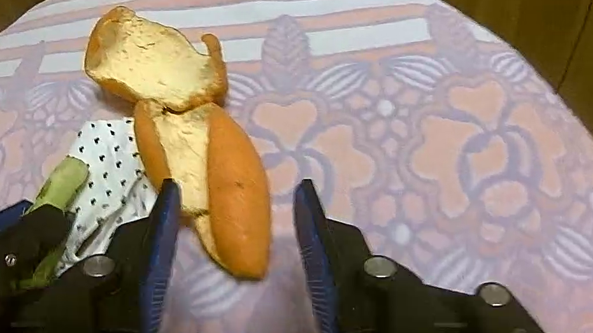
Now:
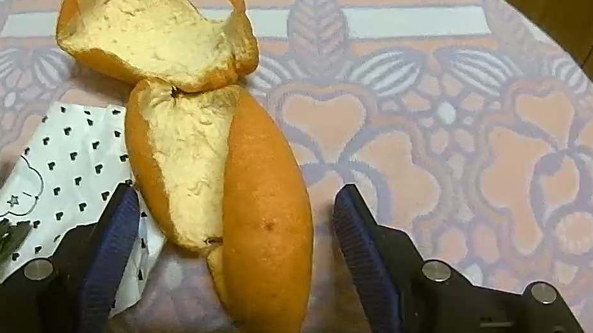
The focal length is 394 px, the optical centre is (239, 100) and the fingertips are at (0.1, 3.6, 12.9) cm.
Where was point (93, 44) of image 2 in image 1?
[113, 73]
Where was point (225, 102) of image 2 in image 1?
[201, 117]
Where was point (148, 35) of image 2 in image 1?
[156, 64]
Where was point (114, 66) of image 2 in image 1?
[124, 91]
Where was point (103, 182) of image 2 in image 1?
[122, 173]
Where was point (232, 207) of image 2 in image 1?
[212, 189]
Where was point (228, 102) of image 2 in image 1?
[204, 117]
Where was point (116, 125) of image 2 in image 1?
[130, 132]
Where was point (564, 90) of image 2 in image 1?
[498, 80]
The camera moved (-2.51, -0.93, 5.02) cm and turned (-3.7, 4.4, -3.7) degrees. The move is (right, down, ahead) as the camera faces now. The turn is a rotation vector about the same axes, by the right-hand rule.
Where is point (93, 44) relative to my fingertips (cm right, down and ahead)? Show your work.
In image 1: (113, 73)
Lens distortion: too large to triangulate
Depth by eye ≈ 15.7 cm
Right of the camera ≈ -6.1 cm
Down from the camera ≈ -2.4 cm
From the fingertips = (right, down, depth) − fingertips = (-6.1, -2.4, 15.7) − (0.1, 3.6, 12.9) = (-6.2, -6.0, 2.8) cm
Is that point where the fingertips would close? no
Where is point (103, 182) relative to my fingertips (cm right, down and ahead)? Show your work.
In image 1: (122, 173)
Lens distortion: small
Without the rotation = (122, 173) rotated by (3.7, -4.4, 3.7) degrees = (86, 140)
Disparity in y = 140 − 182 = -42 px
Pixels from centre = 140 − 100 = 40 px
Depth = (focal length × move down − pixels from centre × move ahead) / disparity = (394 × (-0.93) − 40 × 5.02) / (-42) = (-366.42 − 200.8) / (-42) = -567.22 / (-42) = 13.5 cm
Right of the camera ≈ -4.9 cm
Down from the camera ≈ 3.0 cm
From the fingertips = (right, down, depth) − fingertips = (-4.9, 3.0, 13.5) − (0.1, 3.6, 12.9) = (-5.0, -0.6, 0.6) cm
Is that point where the fingertips would close? no
